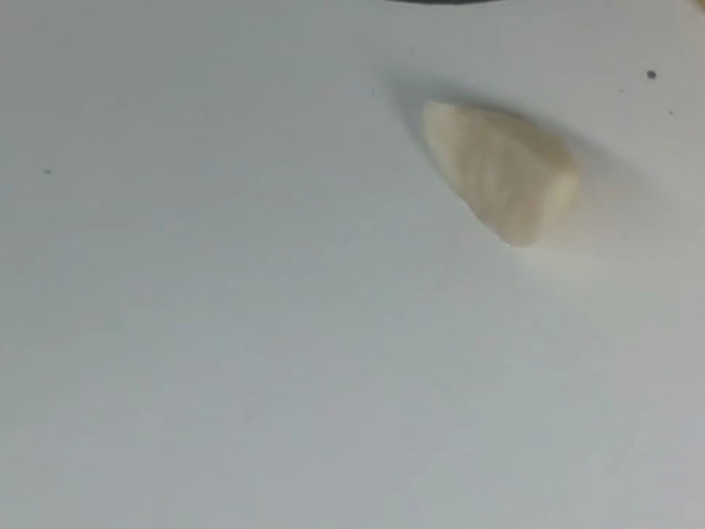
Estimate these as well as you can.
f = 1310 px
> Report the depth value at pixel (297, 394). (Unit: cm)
38.9 centimeters
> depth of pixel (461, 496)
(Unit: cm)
36.1 centimeters
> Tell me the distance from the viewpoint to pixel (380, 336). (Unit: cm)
38.7 centimeters
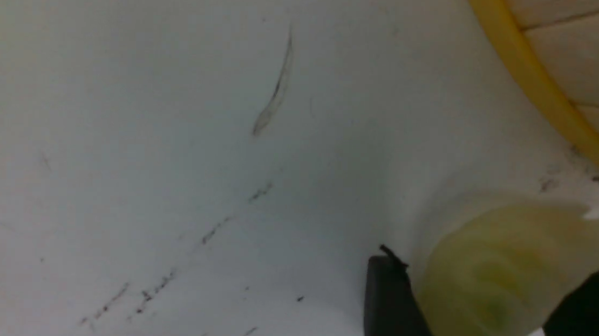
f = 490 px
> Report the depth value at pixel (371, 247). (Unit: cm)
12.8 centimeters
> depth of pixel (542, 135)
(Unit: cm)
12.2 centimeters
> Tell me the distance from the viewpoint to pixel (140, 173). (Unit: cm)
12.8 centimeters
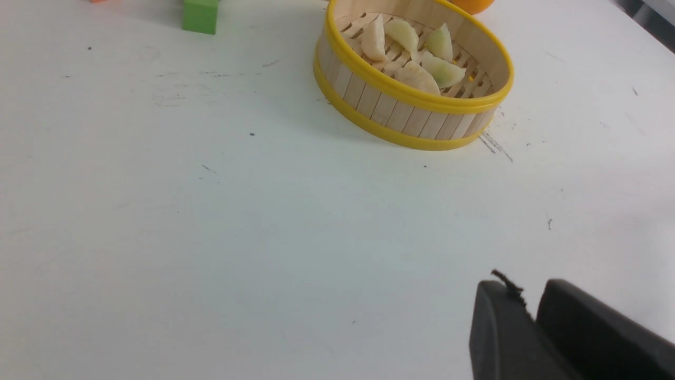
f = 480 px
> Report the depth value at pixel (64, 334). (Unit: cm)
29.1 centimeters
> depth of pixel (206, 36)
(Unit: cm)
52.7 centimeters
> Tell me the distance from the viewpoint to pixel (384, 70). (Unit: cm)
52.4 centimeters
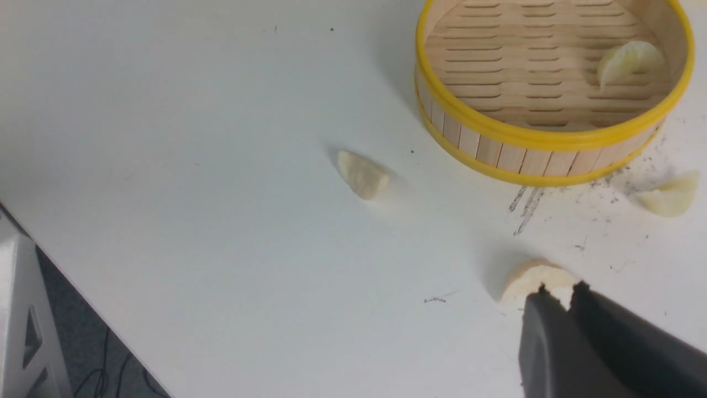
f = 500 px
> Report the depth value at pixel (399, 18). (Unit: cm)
54.5 centimeters
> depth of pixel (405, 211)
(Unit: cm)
42.8 centimeters
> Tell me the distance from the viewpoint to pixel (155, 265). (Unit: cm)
43.4 centimeters
